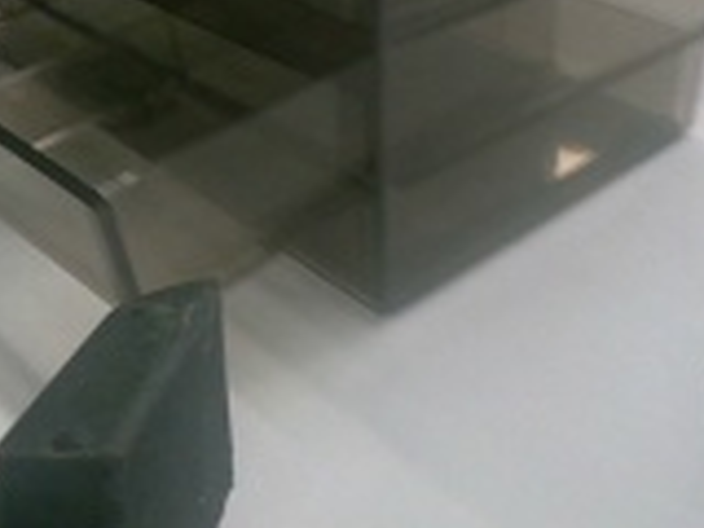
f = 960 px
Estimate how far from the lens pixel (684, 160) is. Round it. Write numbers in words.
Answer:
twenty-nine centimetres
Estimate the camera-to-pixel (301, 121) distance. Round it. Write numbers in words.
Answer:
nineteen centimetres
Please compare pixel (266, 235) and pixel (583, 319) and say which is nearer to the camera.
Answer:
pixel (266, 235)
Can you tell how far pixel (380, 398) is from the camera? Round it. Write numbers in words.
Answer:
twenty-one centimetres
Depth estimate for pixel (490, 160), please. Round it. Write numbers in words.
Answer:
twenty-three centimetres
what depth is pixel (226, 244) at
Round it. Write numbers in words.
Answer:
nineteen centimetres
